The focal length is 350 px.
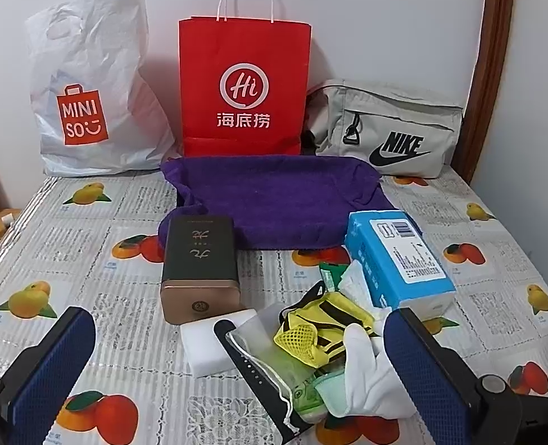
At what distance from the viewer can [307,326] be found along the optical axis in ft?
1.042

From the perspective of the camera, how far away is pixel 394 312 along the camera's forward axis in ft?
0.359

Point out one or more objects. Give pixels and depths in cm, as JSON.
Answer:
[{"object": "Miniso bag", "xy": [89, 91], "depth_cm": 45.5}, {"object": "dark tin box", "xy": [199, 265], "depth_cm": 35.2}, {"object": "glove", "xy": [370, 377], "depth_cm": 27.3}, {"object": "red paper bag", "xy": [244, 85], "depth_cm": 57.4}, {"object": "grey Nike bag", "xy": [390, 130], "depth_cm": 64.0}, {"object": "white sponge", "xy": [210, 344], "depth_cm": 30.9}]

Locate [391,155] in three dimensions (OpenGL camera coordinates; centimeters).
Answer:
(23.9, 13.2, -66.0)

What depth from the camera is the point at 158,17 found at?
0.575 metres

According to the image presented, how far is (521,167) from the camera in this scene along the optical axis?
665 mm

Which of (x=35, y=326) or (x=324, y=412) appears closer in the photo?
(x=324, y=412)

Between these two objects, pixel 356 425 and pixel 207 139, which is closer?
pixel 356 425

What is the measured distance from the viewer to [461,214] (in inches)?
24.19

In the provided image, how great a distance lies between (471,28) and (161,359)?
947mm

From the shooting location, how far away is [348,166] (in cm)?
64.5

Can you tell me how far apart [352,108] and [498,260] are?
15.41 inches

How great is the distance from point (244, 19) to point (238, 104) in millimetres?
156

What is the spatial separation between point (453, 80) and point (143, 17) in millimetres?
735

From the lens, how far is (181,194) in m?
0.504

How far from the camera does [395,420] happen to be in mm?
288

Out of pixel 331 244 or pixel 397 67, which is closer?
pixel 331 244

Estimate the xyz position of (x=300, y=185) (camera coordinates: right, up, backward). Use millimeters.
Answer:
(47, 65, -613)
